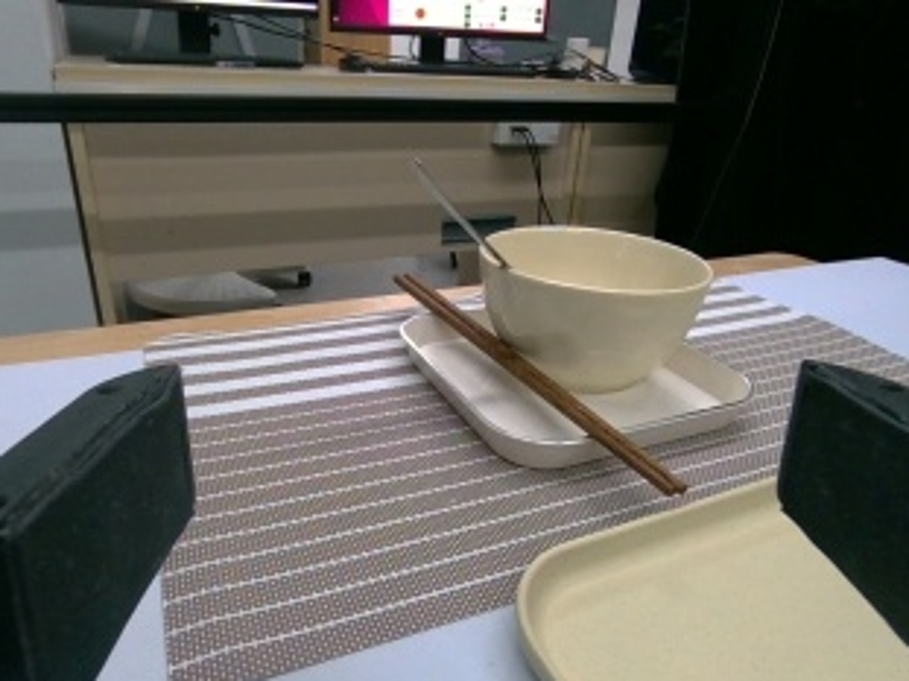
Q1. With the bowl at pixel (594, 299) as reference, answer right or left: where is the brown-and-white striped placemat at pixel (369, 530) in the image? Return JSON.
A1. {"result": "left"}

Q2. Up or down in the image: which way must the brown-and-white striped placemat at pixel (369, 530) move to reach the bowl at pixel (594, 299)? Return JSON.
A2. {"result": "up"}

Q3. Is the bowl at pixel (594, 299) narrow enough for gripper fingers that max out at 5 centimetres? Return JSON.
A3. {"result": false}

